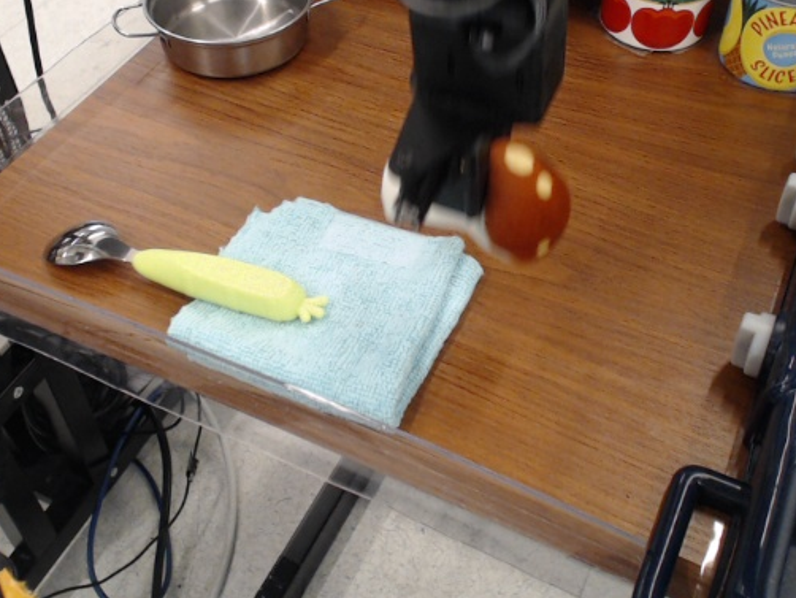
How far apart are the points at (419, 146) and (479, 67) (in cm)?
3.3
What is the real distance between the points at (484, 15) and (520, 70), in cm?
2.3
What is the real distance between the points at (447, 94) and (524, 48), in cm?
4.1
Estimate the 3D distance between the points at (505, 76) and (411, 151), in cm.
4.0
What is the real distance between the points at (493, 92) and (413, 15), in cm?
3.8
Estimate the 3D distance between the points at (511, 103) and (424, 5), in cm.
4.8
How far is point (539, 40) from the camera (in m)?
0.301
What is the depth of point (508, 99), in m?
0.326
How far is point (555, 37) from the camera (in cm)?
31.5
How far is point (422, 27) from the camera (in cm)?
31.6
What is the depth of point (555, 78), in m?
0.332
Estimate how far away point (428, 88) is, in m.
0.338
